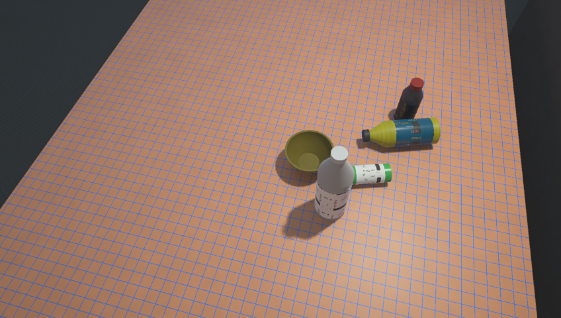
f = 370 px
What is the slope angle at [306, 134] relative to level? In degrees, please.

70

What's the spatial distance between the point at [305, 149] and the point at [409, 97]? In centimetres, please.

27.3

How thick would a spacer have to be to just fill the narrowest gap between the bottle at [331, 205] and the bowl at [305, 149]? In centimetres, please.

3.3

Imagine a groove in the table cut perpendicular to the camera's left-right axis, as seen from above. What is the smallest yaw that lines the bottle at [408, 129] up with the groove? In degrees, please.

90

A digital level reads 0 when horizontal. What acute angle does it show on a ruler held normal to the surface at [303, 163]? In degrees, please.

90

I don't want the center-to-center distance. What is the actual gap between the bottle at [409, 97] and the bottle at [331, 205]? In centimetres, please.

26.8

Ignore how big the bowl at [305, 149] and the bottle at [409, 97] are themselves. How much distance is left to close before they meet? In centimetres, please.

20.4

